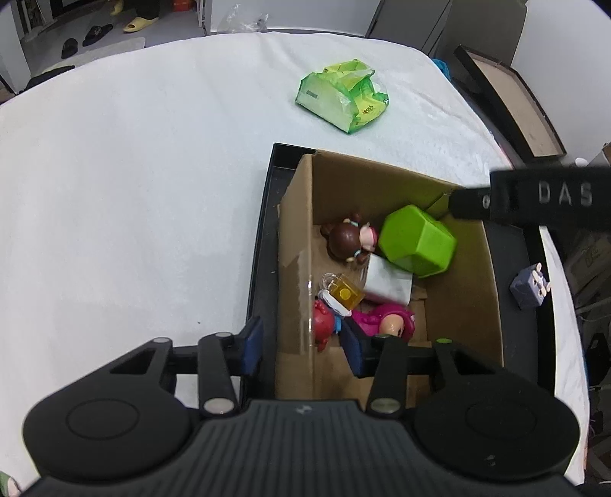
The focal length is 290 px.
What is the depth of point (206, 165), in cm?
28.7
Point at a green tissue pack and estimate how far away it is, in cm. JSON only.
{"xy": [342, 99], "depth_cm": 31.8}
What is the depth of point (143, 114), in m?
0.300
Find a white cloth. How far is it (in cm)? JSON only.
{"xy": [134, 191], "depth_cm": 25.8}
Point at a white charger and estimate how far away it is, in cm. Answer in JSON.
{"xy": [388, 283], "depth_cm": 23.5}
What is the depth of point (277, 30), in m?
1.134
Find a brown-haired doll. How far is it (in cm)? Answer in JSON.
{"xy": [348, 241], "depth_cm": 23.8}
